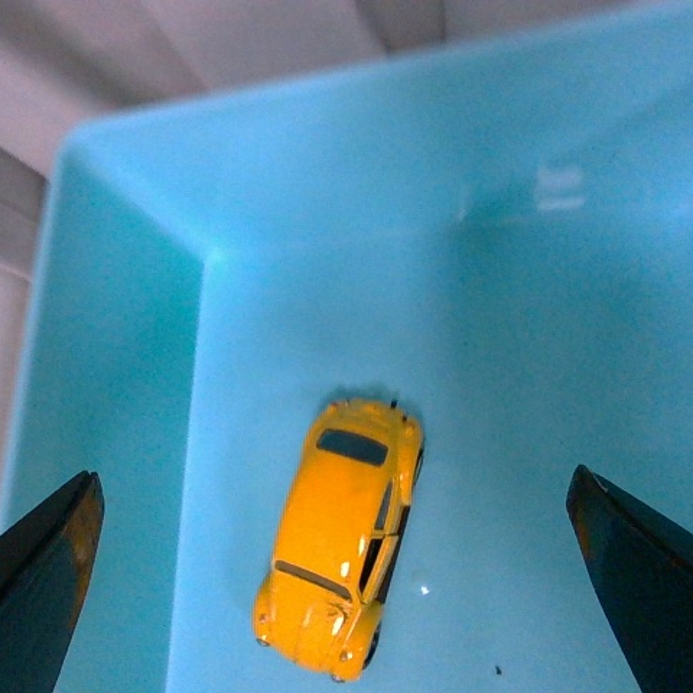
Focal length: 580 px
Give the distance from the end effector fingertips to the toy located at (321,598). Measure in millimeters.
The gap is 125 millimeters.
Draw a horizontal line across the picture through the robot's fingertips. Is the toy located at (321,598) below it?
Yes.
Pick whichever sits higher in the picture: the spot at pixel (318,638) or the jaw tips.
The jaw tips are higher in the picture.
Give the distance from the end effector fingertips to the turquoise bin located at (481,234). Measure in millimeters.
The gap is 187 millimeters.
